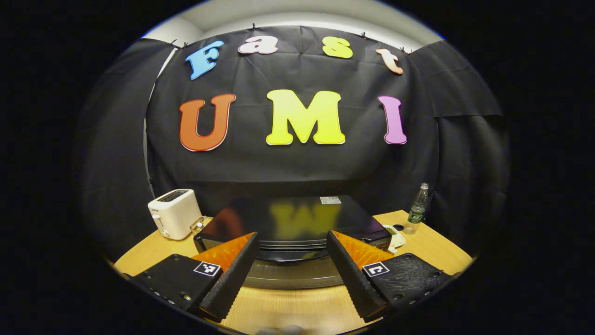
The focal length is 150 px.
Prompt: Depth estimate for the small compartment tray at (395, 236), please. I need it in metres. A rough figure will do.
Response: 0.34m

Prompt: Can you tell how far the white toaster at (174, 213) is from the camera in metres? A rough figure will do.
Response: 0.31m

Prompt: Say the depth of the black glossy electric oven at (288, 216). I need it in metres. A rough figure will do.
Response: 0.25m

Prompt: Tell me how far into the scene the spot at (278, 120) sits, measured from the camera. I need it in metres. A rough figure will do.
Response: 0.54m

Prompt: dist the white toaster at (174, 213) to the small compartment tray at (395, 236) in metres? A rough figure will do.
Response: 0.68m

